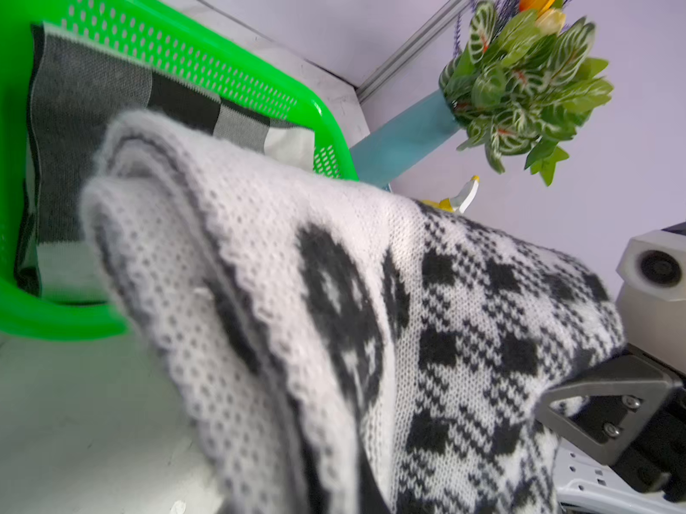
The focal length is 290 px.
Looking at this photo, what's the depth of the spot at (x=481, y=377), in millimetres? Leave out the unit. 164
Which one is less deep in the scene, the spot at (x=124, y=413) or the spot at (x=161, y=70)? spot at (x=124, y=413)
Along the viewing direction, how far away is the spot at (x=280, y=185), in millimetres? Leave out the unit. 80
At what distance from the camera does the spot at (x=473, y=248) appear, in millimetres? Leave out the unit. 168
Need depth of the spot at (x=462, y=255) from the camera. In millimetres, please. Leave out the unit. 165
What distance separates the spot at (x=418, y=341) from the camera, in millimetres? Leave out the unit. 153
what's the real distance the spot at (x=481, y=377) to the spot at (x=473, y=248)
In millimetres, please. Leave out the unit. 66
